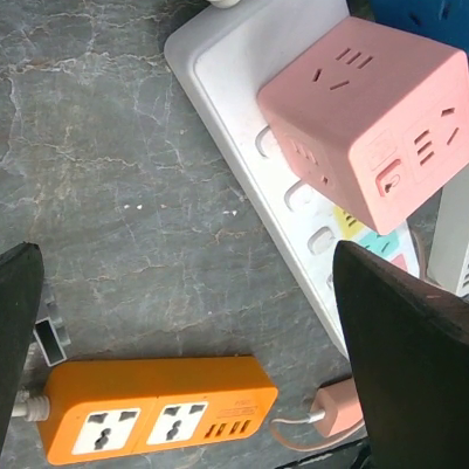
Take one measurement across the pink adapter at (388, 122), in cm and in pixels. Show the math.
Physical span ≈ 7.9 cm
Edge pixels: (317, 44), (443, 183)
Span in pixels = √((443 - 317)² + (183 - 44)²) = 188 px
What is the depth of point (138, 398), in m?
0.29
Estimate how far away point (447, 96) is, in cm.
18.8
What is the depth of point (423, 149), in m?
0.20
